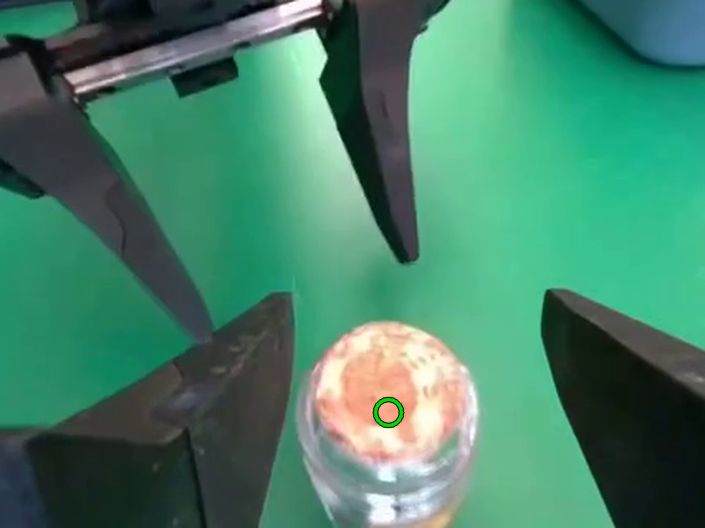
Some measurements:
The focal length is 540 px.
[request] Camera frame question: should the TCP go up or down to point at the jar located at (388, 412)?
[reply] Down.
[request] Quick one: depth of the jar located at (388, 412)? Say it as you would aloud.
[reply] Four inches.
